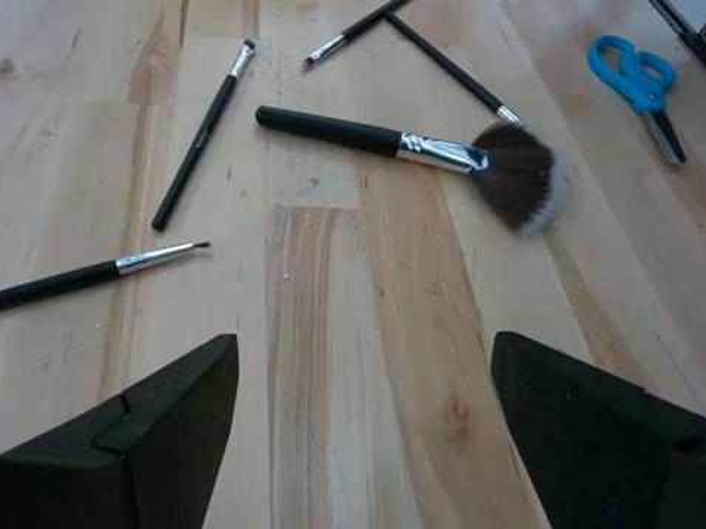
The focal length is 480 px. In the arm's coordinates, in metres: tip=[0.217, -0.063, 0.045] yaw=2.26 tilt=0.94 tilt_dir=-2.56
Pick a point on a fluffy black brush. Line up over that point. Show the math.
Fluffy black brush: at (439, 150)
Where the gripper would land: (328, 423)
Offset right in the picture: about 0.052 m
Offset up in the picture: about 0.128 m
Picture right, in the arm's axes = (cos(yaw), sin(yaw)) = (cos(2.26), sin(2.26)) = (-0.636, 0.772)
Picture up, in the arm's axes = (-sin(yaw), cos(yaw)) = (-0.772, -0.636)
Move = offset right * picture right + offset up * picture up = 0.052 * (-0.636, 0.772) + 0.128 * (-0.772, -0.636) = (-0.132, -0.041) m
Target = tip + move = (0.217, -0.063) + (-0.132, -0.041) = (0.085, -0.104) m
Length of the move = sqrt((-0.132)^2 + (-0.041)^2) = 0.138 m
Lined up already (within 0.02 m)? 0.138 >= 0.02, so no
